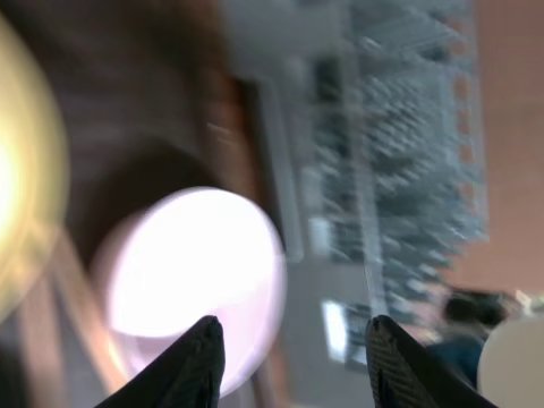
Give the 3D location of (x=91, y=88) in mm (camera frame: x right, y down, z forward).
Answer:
(-100, -64, 209)

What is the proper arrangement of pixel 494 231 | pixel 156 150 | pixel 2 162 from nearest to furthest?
pixel 2 162 → pixel 156 150 → pixel 494 231

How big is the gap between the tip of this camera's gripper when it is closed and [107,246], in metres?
0.154

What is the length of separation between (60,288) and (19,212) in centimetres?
4.6

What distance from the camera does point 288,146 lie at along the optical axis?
28.9cm

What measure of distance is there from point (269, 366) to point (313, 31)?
27.0cm

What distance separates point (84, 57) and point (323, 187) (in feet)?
0.573

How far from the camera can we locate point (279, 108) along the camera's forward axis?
286 millimetres

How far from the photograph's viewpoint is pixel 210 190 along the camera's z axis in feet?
0.703

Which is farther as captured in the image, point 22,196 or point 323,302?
point 323,302

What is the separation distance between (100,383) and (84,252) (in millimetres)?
75

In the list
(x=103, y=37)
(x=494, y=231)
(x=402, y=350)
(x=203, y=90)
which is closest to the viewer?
(x=402, y=350)

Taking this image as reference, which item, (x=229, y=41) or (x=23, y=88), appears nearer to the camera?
(x=23, y=88)

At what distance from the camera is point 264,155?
0.315 metres

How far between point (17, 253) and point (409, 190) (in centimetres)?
41.1

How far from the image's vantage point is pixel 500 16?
661mm

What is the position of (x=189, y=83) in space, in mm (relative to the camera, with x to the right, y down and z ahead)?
(-57, -84, 260)

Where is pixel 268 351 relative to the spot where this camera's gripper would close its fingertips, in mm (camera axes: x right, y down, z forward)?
(-8, 94, 222)

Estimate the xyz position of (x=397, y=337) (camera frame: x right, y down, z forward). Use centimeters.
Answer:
(2.6, 2.8, 7.5)

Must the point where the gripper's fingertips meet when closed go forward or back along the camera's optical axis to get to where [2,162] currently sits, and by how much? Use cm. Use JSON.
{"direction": "forward", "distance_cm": 7.6}

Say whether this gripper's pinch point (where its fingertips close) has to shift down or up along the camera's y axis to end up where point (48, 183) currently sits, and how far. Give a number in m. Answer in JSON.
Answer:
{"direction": "up", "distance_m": 0.044}

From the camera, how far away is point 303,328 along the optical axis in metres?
0.325

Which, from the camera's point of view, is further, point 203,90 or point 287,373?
point 287,373

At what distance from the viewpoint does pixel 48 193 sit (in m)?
0.179

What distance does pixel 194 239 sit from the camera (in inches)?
9.97

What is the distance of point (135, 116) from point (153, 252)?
84 millimetres

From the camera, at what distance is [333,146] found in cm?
28.1
